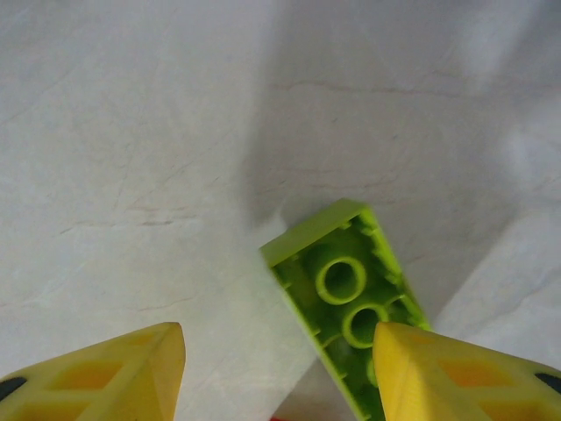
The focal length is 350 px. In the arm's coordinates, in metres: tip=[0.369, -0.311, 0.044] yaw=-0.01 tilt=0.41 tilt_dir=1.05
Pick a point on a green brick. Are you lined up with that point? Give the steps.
Green brick: pixel (336, 289)
Spot straight below the gripper: (264, 311)
Offset right in the picture ≈ 0.018 m
Offset up in the picture ≈ 0.013 m
Picture right, in the arm's axes = (cos(yaw), sin(yaw)) = (cos(-0.01), sin(-0.01)) = (1.000, -0.010)
Picture up, in the arm's axes = (-sin(yaw), cos(yaw)) = (0.010, 1.000)
Move = offset right × picture right + offset up × picture up = 0.018 × (1.000, -0.010) + 0.013 × (0.010, 1.000) = (0.018, 0.013) m
New position = tip + move = (0.369, -0.311) + (0.018, 0.013) = (0.387, -0.298) m
Length of the move = √(0.018² + 0.013²) = 0.022 m
Lined up (within 0.02 m)? 0.022 ≥ 0.02, so no
